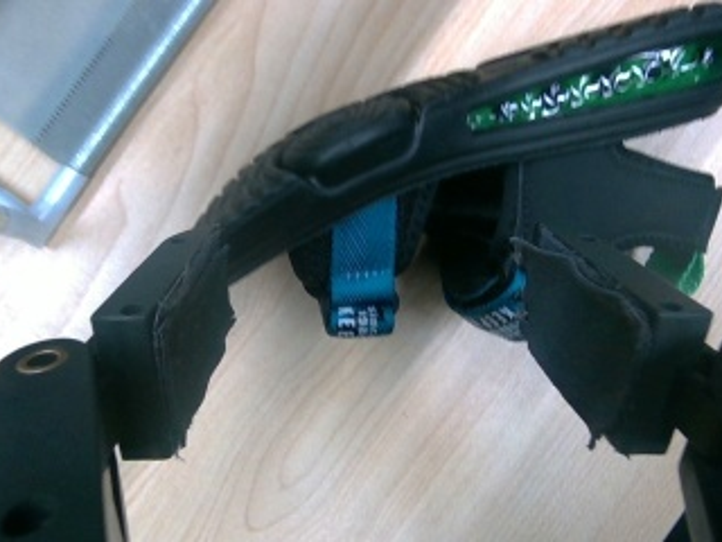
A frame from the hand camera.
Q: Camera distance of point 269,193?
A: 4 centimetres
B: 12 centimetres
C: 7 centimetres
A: B
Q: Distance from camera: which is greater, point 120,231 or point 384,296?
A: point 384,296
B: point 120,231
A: B
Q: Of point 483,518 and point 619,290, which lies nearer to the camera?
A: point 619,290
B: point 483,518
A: A
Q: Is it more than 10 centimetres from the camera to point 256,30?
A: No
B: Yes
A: B
